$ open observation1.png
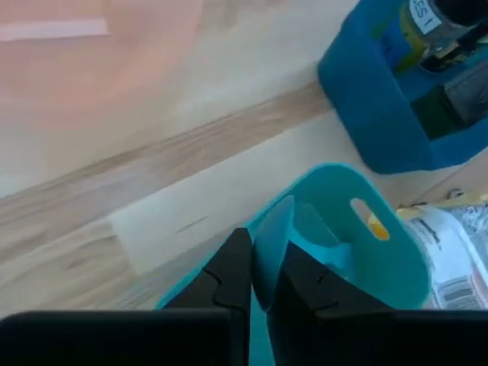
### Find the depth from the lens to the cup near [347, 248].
That's 223 millimetres.

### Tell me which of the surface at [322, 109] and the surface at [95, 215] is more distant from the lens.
It's the surface at [322, 109].

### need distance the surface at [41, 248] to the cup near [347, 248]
Around 193 millimetres.

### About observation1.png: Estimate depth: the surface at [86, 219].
Approximately 199 millimetres.

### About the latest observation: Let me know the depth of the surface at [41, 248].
That's 188 millimetres.

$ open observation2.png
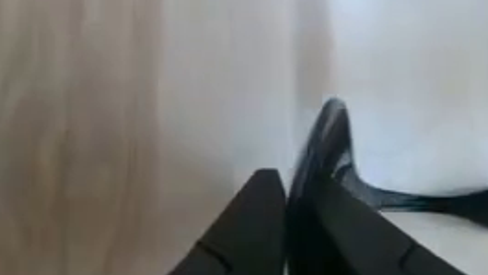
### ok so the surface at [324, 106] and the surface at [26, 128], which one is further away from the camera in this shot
That would be the surface at [324, 106].

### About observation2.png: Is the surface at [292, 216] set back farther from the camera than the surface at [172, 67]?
No

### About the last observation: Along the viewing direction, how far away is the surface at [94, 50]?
Roughly 122 millimetres.

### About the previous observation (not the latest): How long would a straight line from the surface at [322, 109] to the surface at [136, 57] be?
That's roughly 148 millimetres.

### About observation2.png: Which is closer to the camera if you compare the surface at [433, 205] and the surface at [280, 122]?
Going with the surface at [280, 122].

